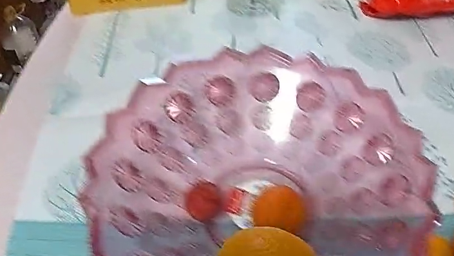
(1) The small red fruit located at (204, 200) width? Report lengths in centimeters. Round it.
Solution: 3
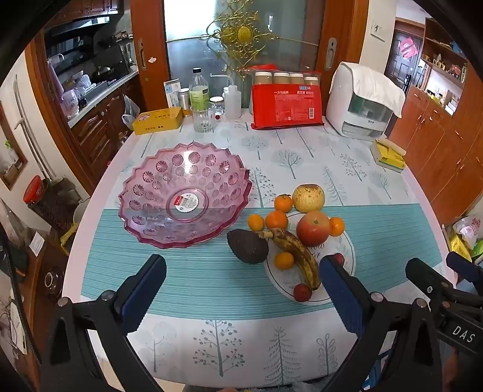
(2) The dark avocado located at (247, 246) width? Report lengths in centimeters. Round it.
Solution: 5
